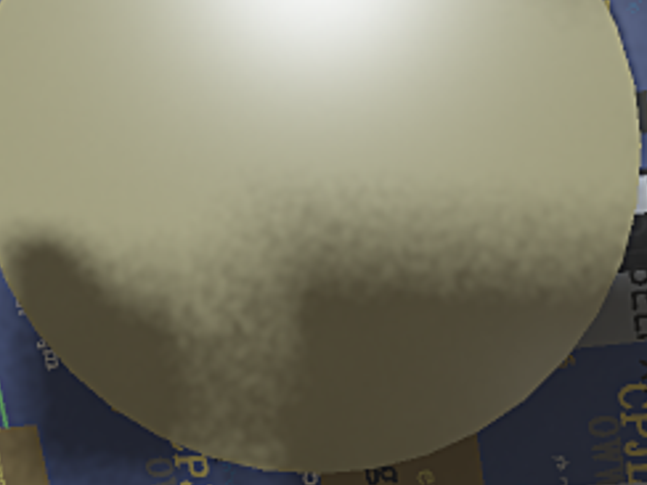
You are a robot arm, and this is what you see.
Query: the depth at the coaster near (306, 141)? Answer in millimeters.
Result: 169
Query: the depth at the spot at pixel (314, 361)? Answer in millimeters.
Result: 177
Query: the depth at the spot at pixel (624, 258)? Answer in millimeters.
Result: 172
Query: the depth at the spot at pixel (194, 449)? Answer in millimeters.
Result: 183
